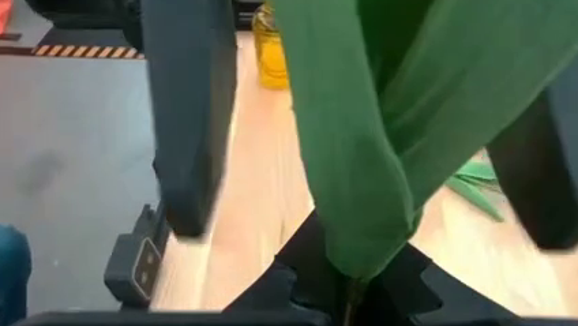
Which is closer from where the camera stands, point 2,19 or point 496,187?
point 496,187

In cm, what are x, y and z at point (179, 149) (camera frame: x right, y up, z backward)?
(-1.7, 0.2, -6.7)

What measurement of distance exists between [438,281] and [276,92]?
54.1cm

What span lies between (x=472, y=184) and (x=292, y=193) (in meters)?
0.197

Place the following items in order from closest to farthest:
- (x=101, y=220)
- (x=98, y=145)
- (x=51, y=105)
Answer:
(x=101, y=220)
(x=98, y=145)
(x=51, y=105)

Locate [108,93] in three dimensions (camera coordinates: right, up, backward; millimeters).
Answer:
(-776, 300, -1895)

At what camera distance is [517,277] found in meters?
0.409

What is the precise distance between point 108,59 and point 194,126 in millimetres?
2212

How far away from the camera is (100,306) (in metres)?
1.271

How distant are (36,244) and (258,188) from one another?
122.0 centimetres

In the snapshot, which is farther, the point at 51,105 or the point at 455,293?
the point at 51,105

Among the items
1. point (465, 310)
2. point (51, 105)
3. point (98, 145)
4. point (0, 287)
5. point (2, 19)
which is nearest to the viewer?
point (465, 310)

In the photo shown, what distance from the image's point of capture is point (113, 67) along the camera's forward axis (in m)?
2.018

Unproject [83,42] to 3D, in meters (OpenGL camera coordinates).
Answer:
(-1.011, 0.593, -2.162)

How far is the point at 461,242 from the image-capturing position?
1.430ft

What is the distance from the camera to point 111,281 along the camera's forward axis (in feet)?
1.213

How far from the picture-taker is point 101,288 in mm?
1304

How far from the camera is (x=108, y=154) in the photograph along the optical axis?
1659 mm

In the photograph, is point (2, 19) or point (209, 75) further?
point (2, 19)

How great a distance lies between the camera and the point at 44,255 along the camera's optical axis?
1384mm

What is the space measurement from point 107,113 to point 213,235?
1538 mm

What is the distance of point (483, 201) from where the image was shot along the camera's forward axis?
0.461m

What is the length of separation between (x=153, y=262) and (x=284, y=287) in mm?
372
